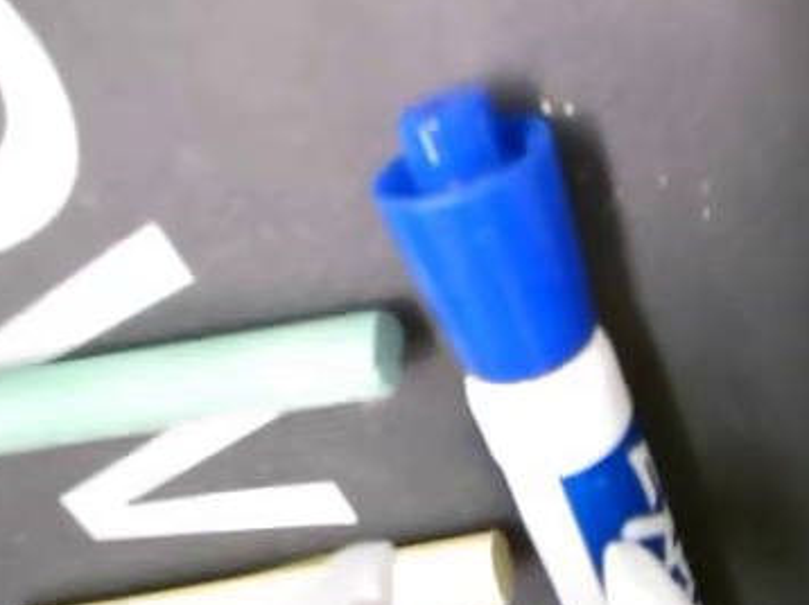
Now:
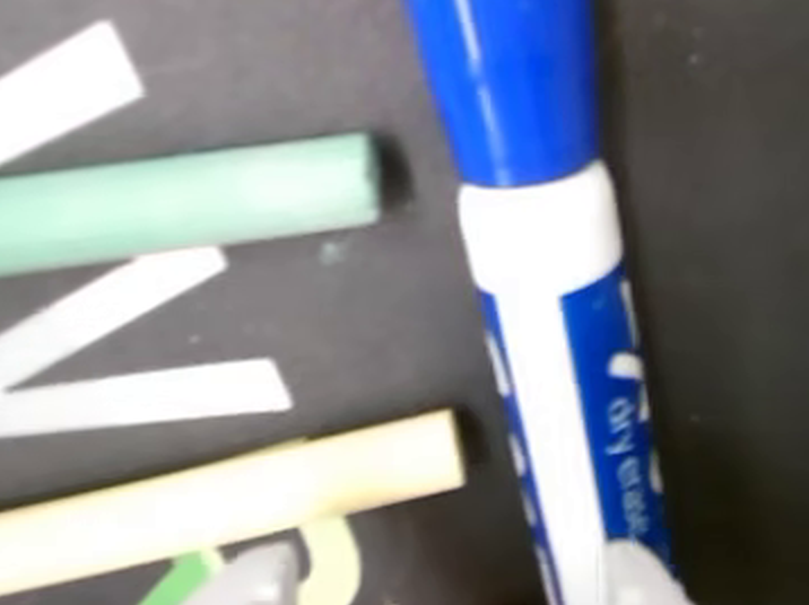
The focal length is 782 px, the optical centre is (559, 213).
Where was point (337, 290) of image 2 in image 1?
[383, 426]
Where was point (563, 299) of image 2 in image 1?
[565, 482]
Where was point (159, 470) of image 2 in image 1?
[255, 565]
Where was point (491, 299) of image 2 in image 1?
[503, 473]
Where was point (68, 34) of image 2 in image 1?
[126, 235]
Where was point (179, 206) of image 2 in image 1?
[223, 388]
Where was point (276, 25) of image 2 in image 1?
[297, 215]
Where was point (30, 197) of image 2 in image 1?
[108, 379]
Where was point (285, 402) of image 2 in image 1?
[351, 518]
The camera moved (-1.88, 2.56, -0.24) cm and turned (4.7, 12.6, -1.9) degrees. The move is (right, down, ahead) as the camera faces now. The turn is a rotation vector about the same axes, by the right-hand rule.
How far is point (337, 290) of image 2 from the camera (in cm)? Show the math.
In image 1: (383, 426)
Lens distortion: small
With the camera's turn undone = (383, 426) rotated by (-4.7, -12.6, 1.9) degrees = (172, 508)
Disparity in y = 508 - 290 = 218 px
Pixels from centre = 508 - 213 = 295 px
Depth = (focal length * move down - pixels from centre * move ahead) / disparity = (782 * 2.56 - 295 * (-0.24)) / 218 = (2001.92 - (-70.8)) / 218 = 2072.72 / 218 = 9.5 cm
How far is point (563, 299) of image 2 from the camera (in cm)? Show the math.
In image 1: (565, 482)
Lens distortion: small
With the camera's turn undone = (565, 482) rotated by (-4.7, -12.6, 1.9) degrees = (377, 561)
Disparity in y = 561 - 299 = 262 px
Pixels from centre = 561 - 213 = 348 px
Depth = (focal length * move down - pixels from centre * move ahead) / disparity = (782 * 2.56 - 348 * (-0.24)) / 262 = (2001.92 - (-83.52)) / 262 = 2085.44 / 262 = 8.0 cm
